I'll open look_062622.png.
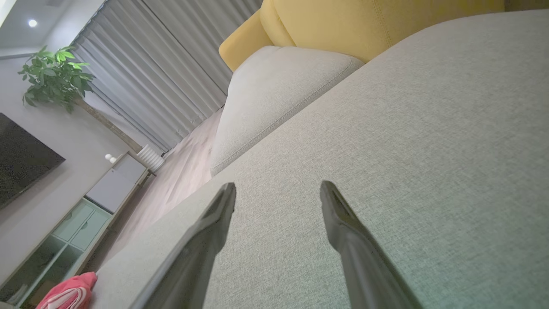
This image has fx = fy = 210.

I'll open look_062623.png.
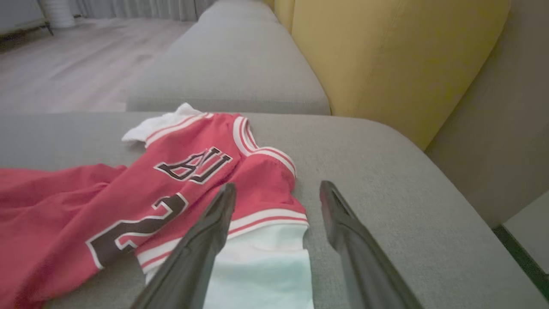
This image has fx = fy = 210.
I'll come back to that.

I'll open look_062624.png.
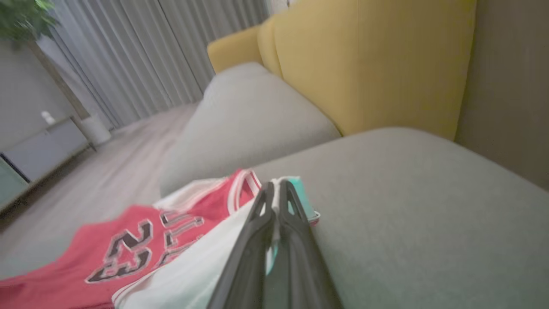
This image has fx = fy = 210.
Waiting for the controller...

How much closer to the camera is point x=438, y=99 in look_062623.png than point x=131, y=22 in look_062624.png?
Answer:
2.33 metres
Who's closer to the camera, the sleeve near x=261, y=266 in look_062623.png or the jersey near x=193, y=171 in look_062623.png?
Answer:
The sleeve
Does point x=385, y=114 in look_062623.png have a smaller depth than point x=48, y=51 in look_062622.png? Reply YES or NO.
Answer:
YES
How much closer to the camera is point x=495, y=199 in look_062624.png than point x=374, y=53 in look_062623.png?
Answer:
0.23 metres
